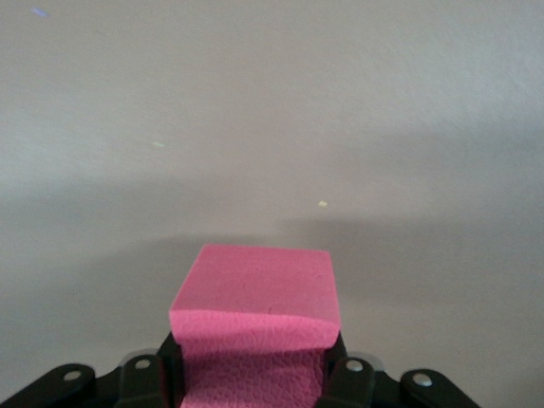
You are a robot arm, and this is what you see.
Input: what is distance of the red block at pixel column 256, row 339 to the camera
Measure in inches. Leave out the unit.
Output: 5.2
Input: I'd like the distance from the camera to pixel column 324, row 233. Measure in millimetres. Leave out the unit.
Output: 264
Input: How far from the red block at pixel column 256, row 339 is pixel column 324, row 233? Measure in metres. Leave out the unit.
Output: 0.142
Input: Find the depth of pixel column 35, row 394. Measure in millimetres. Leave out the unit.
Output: 100
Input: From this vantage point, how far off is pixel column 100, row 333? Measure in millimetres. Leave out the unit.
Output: 277
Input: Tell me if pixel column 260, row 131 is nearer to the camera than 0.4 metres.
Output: yes
